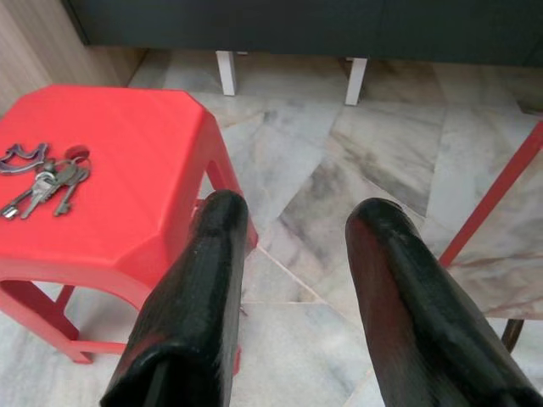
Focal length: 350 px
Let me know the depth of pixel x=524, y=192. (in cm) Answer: It's 26.7 centimetres away.
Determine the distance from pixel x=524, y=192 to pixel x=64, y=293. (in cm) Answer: That's roughly 70.1 centimetres.
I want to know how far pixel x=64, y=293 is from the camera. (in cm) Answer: Looks like 62.7 centimetres.
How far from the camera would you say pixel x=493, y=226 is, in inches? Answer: Estimated at 12.1 inches.
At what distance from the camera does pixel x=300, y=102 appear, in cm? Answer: Somewhere near 109.9 centimetres.
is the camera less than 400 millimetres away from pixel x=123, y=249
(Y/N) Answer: Y
